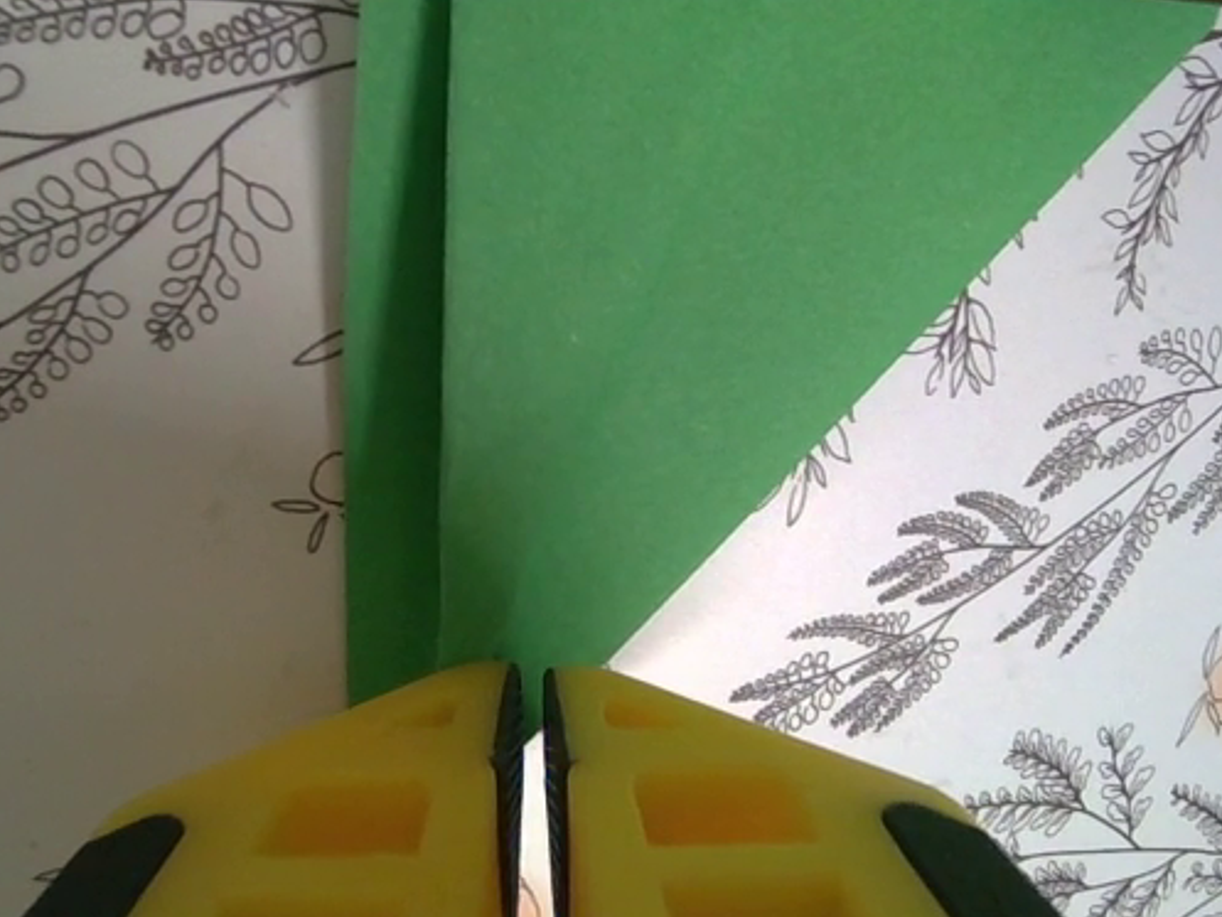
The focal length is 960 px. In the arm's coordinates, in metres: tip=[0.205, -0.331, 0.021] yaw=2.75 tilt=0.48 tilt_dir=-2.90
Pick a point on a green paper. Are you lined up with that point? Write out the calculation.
Green paper: pixel (399, 158)
Going straight down, the gripper lands at: (505, 673)
Gap right in the image ≈ -0.010 m
Gap up in the image ≈ 0.052 m
Image right, in the arm's axes = (cos(yaw), sin(yaw)) = (cos(2.75), sin(2.75)) = (-0.924, 0.382)
Image up, in the arm's axes = (-sin(yaw), cos(yaw)) = (-0.382, -0.924)
Move = gap right * image right + gap up * image up = -0.010 * (-0.924, 0.382) + 0.052 * (-0.382, -0.924) = (-0.011, -0.052) m
Target = tip + move = (0.205, -0.331) + (-0.011, -0.052) = (0.194, -0.383) m
Length of the move = sqrt((-0.011)^2 + (-0.052)^2) = 0.053 m
Lined up (within 0.02 m)? 0.053 >= 0.02, so no
